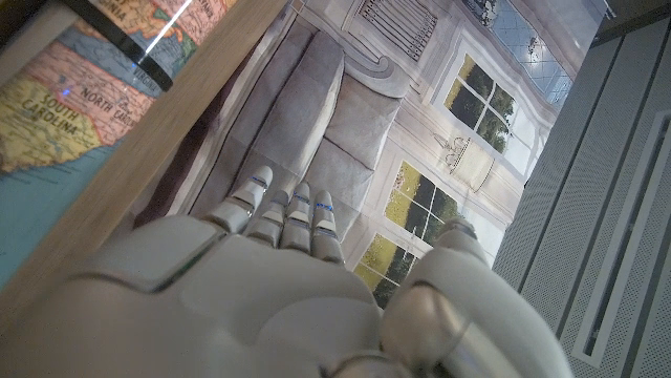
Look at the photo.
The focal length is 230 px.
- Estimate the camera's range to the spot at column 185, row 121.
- Around 417 mm.
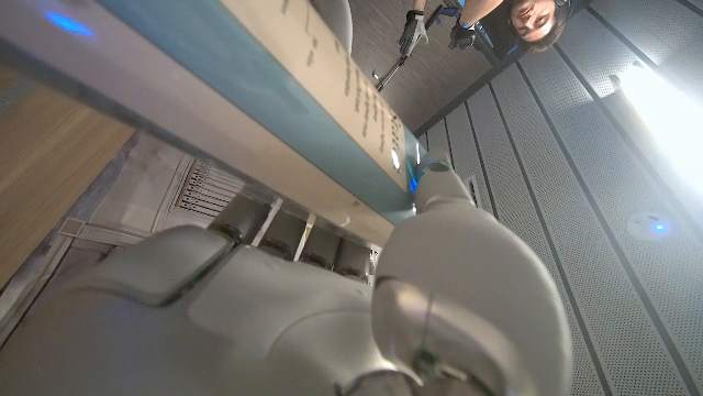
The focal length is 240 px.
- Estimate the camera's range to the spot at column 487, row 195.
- Around 1417 mm.
